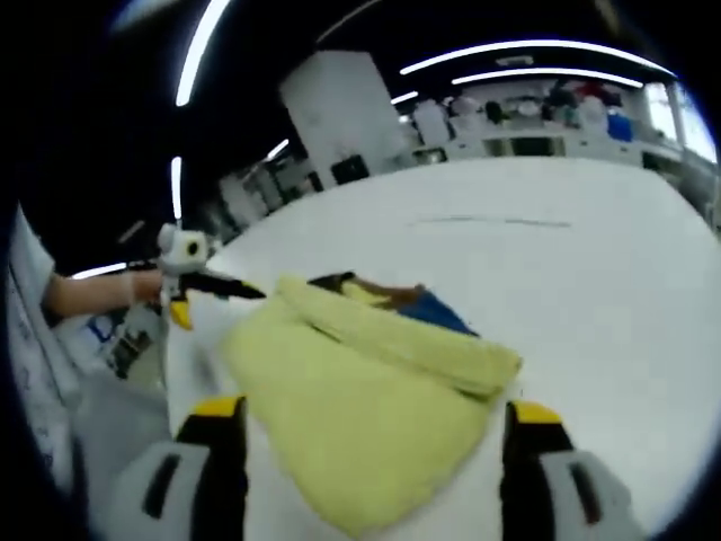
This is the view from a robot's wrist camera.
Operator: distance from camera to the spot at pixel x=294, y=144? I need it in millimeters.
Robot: About 2863 mm.
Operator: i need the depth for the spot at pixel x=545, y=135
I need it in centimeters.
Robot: About 136.7 cm.
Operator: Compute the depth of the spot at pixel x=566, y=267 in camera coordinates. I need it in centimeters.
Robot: About 19.5 cm.
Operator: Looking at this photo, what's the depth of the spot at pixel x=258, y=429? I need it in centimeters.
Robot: About 17.6 cm.
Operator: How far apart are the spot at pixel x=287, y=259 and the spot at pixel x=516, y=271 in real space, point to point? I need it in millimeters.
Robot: About 479 mm.
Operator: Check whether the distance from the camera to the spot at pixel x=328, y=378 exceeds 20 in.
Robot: No.
